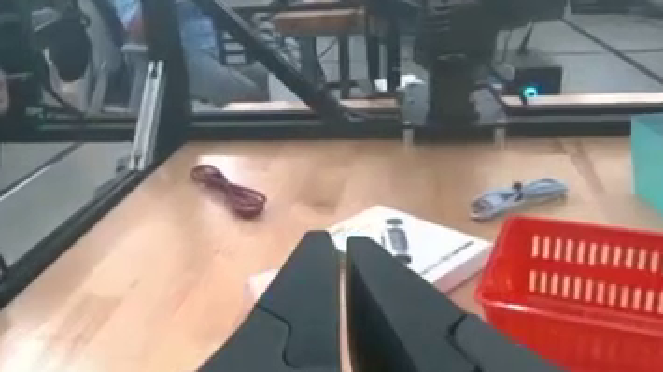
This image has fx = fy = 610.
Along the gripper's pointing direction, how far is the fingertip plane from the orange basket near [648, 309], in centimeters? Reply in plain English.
About 22.9 centimetres, forward only.
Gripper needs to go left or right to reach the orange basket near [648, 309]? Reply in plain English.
My answer: right.
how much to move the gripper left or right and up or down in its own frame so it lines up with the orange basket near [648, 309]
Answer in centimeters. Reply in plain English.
It's 20.7 centimetres to the right and 15.9 centimetres down in the gripper's frame.
